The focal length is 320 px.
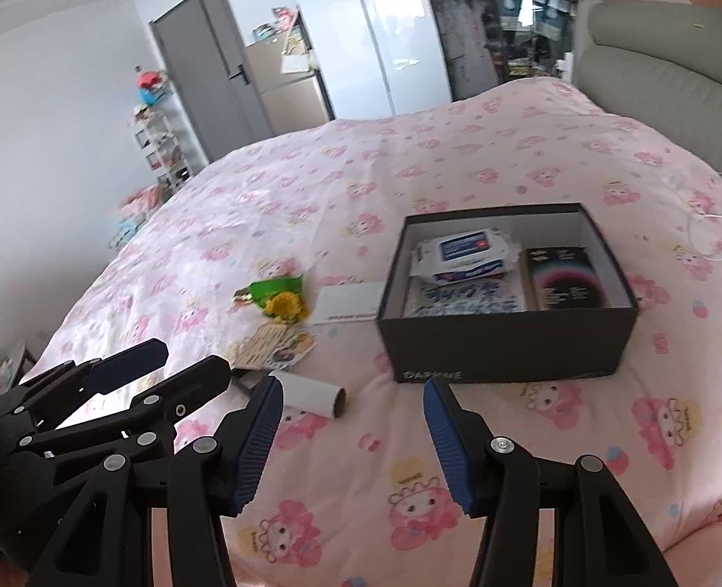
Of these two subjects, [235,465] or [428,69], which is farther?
[428,69]

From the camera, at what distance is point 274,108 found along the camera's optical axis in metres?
2.009

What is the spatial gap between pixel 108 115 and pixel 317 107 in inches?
68.91

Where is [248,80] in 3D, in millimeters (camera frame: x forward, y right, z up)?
(2202, -953, 1830)

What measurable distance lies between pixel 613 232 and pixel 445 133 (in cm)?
75.4

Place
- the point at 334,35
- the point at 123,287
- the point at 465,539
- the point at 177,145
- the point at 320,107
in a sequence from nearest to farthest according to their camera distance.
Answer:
the point at 465,539 < the point at 123,287 < the point at 334,35 < the point at 320,107 < the point at 177,145

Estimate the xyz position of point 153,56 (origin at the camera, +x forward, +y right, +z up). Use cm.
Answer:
(193.6, -193.4, 225.5)

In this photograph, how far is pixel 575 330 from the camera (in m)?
0.278

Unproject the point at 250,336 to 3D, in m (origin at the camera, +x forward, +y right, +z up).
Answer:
(0.512, -0.184, -0.071)

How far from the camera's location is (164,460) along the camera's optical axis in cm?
6.8

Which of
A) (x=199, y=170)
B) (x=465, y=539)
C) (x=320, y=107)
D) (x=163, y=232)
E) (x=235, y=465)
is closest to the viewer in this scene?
(x=235, y=465)

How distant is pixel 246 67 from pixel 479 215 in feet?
8.821

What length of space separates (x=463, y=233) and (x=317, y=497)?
1.393 ft

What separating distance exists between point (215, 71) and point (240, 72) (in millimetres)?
266

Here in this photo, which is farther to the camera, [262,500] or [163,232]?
[163,232]

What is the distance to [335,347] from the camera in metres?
0.454

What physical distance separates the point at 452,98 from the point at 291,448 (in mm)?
2087

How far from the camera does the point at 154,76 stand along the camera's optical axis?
194.1 cm

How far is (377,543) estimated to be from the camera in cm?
24.7

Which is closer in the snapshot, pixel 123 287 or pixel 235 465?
pixel 235 465

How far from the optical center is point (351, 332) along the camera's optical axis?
468 mm

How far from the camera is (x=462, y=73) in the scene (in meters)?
1.584

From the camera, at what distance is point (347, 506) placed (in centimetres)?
28.3
